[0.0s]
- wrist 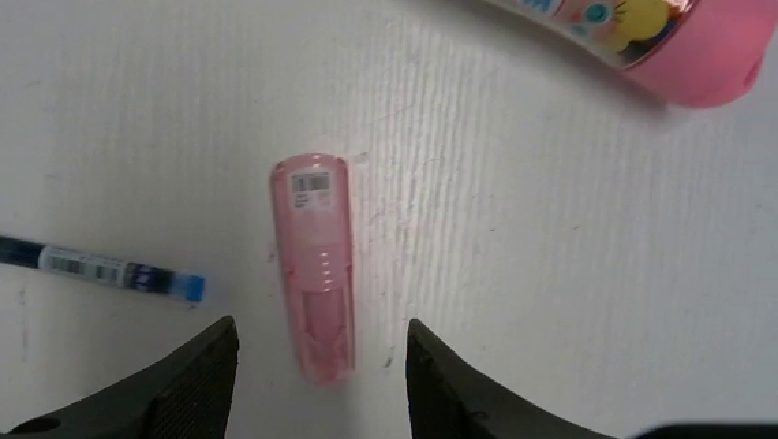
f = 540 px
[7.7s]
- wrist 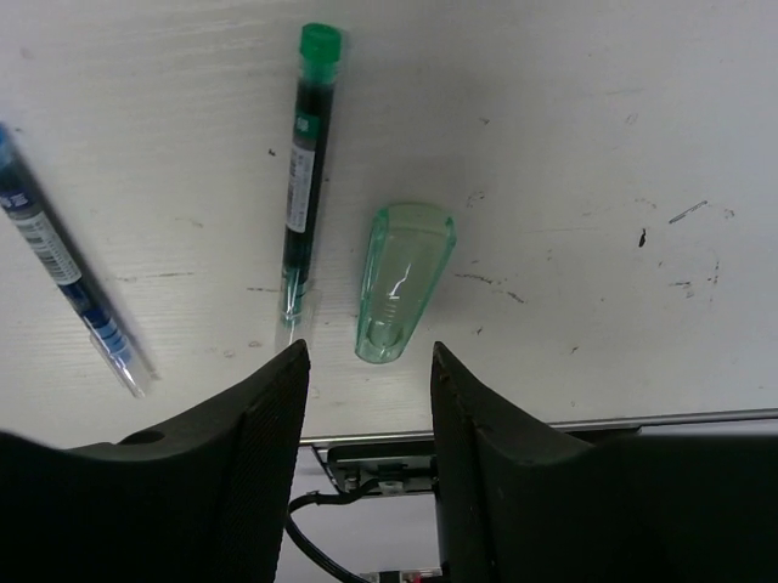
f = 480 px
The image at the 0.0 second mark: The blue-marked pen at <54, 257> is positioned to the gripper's left.
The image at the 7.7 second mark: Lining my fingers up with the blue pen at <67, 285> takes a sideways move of 108 mm left.
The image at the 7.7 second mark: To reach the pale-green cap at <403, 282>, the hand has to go right.
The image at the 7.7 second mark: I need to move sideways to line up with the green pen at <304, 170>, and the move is 17 mm left.
